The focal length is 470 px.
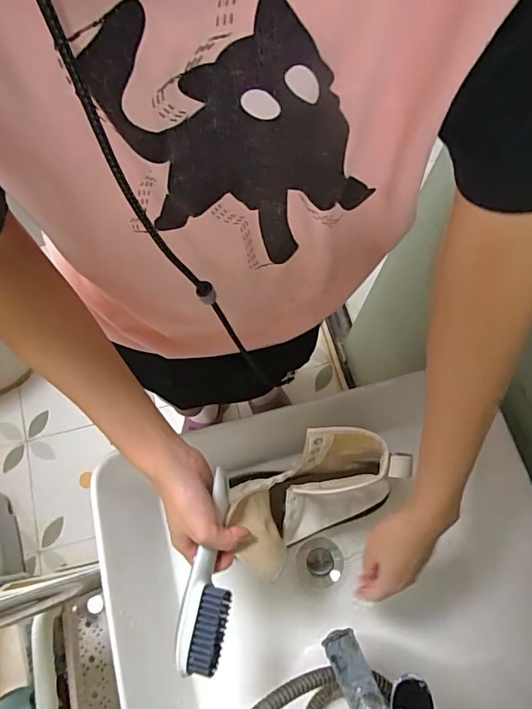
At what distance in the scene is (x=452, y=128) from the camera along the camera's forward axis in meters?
0.261

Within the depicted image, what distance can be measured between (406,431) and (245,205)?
358 millimetres

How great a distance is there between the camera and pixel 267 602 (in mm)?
561

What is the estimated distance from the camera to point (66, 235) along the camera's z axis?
323 millimetres

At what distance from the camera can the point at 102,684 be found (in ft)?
2.215

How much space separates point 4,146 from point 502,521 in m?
0.581

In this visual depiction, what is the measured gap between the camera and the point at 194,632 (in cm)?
37.3

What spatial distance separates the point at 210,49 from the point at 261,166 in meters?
0.087

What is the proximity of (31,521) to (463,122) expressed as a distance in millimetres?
1327

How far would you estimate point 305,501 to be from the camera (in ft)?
1.804

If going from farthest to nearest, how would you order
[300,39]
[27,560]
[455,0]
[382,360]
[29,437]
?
[29,437] → [27,560] → [382,360] → [300,39] → [455,0]

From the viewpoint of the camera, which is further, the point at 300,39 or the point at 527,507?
the point at 527,507

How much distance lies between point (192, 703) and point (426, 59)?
0.631 metres

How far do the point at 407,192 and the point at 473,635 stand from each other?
1.661 ft

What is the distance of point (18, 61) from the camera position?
214 mm

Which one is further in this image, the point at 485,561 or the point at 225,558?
the point at 485,561

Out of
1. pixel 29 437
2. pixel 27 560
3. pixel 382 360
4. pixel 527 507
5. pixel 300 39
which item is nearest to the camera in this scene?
pixel 300 39

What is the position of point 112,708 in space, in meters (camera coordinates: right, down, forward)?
(-0.226, 0.516, 0.668)

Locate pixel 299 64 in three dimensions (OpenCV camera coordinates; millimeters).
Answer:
(17, -148, 243)

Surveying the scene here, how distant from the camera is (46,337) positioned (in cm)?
35.9

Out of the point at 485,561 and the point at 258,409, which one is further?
the point at 258,409

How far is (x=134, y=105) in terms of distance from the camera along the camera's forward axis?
0.235 meters

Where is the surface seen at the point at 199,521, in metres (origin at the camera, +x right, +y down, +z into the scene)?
(-0.055, 0.138, 0.381)
